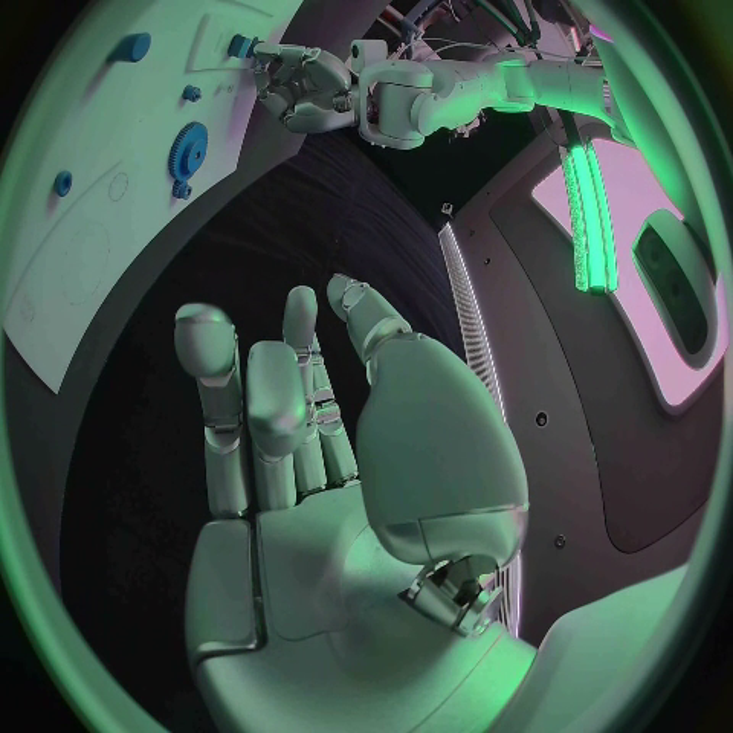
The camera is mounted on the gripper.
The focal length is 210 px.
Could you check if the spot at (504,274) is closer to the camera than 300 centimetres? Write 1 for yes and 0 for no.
1
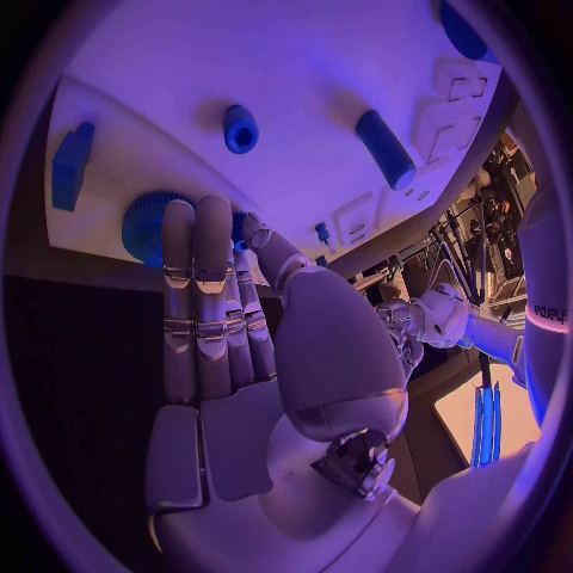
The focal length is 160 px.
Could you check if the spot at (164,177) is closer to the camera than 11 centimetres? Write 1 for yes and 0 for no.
1
